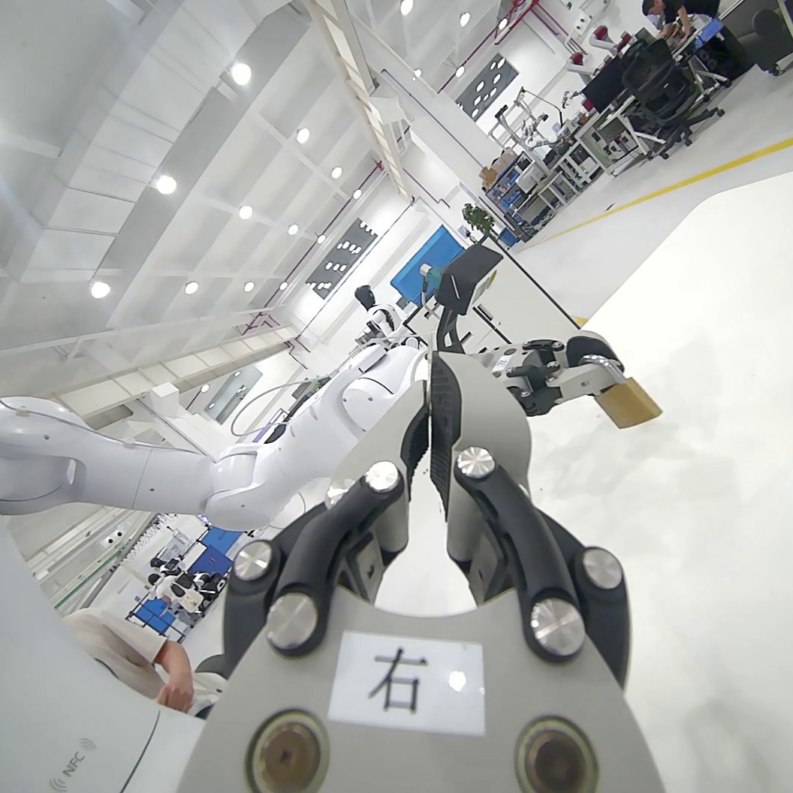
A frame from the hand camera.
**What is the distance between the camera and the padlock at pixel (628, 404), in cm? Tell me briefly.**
Along the camera's viewing axis, the padlock at pixel (628, 404) is 28.8 cm out.

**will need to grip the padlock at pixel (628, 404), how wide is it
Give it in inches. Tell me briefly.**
The padlock at pixel (628, 404) is approximately 1.4 in in width.

